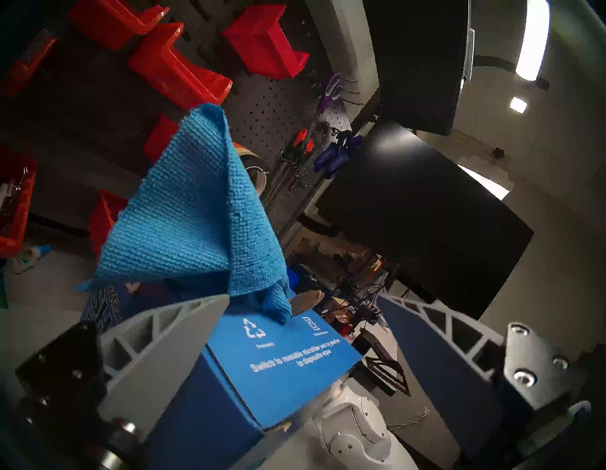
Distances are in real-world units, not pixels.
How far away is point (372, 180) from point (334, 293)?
63.0 cm

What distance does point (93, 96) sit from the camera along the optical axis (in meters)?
0.28

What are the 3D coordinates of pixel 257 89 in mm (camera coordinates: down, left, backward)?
(-332, 101, -489)

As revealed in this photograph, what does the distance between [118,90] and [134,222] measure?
0.38 m

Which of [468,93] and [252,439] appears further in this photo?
[468,93]

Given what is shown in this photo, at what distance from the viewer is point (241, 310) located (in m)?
0.16

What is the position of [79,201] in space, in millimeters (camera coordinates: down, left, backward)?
(-61, 390, -335)

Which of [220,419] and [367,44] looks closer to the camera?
[220,419]

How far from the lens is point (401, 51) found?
1.970 feet

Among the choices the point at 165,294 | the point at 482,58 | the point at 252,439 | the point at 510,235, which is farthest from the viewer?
the point at 482,58

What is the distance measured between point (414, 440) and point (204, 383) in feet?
9.48

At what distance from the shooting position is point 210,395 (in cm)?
9.1

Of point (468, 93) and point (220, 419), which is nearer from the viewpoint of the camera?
point (220, 419)

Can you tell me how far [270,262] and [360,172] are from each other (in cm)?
61.5

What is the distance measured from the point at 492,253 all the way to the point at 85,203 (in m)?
1.00

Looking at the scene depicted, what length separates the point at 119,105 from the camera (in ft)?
1.03

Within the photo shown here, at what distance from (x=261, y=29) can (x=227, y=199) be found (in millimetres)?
350

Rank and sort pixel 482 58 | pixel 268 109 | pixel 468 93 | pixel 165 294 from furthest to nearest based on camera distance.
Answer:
pixel 468 93 > pixel 482 58 > pixel 268 109 > pixel 165 294

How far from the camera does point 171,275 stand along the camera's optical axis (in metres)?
0.10

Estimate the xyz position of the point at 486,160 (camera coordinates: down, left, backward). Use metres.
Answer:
(-0.368, -0.900, -1.001)

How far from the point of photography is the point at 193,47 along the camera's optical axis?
1.130 feet

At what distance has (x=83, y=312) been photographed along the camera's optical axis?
16.9 centimetres

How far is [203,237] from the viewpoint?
0.379ft
